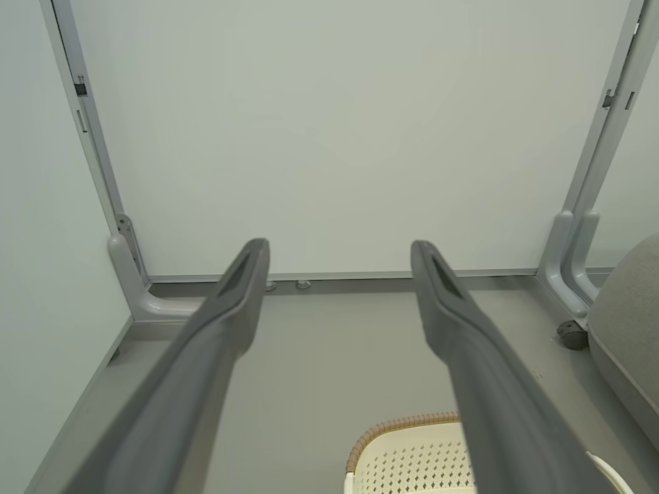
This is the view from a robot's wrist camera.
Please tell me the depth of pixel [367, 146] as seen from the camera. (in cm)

Approx. 68.3 cm

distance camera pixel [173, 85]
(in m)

Approx. 0.602 m

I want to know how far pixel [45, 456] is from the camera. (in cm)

Approx. 46.4 cm

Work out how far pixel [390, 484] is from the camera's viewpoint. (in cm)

Approx. 49.0 cm

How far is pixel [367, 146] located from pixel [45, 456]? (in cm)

Approx. 69.5 cm

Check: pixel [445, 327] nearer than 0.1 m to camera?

Yes

